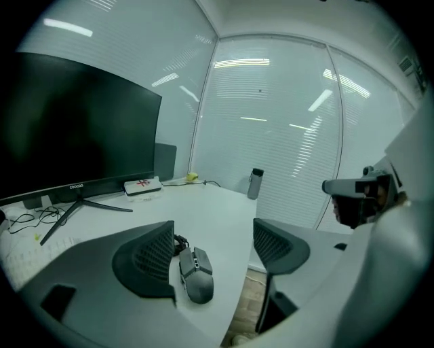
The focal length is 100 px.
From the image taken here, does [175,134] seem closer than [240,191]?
Yes

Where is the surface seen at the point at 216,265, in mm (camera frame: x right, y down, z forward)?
(-2, 222, 195)

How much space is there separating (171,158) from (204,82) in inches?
30.95

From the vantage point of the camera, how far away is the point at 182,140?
2.502 ft

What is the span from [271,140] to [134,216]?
85.6 centimetres

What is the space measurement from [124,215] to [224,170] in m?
0.693

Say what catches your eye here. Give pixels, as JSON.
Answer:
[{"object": "dark grey computer mouse", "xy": [193, 274]}]

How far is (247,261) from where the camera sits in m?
0.210

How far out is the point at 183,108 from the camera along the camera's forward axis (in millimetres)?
677

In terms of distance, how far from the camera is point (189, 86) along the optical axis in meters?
0.643

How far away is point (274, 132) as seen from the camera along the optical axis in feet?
2.099

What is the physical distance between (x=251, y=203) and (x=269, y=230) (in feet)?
1.896

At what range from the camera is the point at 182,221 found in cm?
33.1

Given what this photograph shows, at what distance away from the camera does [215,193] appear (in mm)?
650

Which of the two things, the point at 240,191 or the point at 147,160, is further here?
the point at 240,191

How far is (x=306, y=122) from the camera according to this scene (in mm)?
537

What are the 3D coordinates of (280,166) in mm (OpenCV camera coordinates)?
(451, -44, 649)

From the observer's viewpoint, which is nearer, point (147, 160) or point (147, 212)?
point (147, 212)
